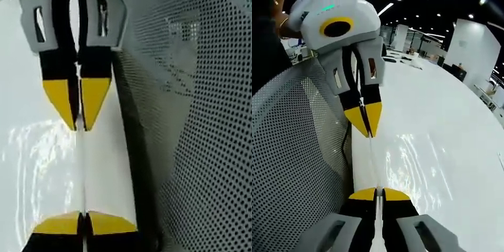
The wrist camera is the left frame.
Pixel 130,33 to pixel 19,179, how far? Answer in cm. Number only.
22.6
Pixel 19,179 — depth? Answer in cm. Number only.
20.0
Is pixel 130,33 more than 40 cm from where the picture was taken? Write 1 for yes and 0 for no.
0
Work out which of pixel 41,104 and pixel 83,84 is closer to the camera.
pixel 83,84
